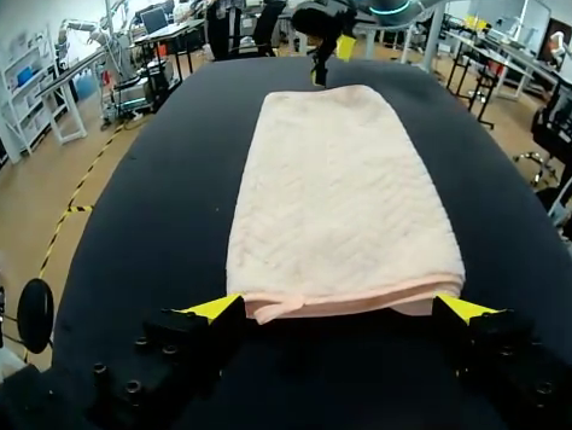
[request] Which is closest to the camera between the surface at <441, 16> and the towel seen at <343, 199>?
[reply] The towel seen at <343, 199>.
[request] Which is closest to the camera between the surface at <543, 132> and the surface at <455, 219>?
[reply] The surface at <455, 219>.
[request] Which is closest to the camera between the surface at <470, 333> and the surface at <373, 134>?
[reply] The surface at <470, 333>.
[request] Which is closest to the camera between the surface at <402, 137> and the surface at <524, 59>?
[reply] The surface at <402, 137>.
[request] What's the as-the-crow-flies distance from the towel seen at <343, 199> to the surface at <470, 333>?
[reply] 186 mm.
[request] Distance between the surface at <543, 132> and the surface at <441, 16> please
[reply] 1230 mm.
